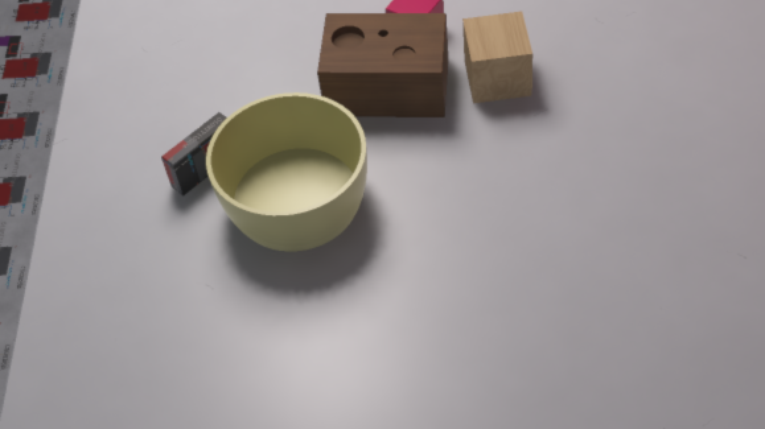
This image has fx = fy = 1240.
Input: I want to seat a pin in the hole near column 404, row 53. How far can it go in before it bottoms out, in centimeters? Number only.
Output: 0.3
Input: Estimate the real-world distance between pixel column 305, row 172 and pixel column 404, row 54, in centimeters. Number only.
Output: 11.6
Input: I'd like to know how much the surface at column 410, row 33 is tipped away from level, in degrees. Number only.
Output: 0
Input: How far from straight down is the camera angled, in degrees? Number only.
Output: 38
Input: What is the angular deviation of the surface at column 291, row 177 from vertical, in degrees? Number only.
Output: 90
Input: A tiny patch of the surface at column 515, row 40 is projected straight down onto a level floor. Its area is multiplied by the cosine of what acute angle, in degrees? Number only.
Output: 0
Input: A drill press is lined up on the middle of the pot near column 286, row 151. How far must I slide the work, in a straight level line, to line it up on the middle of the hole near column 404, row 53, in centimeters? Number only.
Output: 12.7
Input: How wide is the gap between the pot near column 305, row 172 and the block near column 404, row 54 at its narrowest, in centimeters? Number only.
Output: 2.8
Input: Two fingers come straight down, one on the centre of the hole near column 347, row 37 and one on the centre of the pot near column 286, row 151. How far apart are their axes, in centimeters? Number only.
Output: 12.4
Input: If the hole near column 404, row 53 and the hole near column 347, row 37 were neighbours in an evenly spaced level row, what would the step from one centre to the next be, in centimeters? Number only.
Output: 4.7
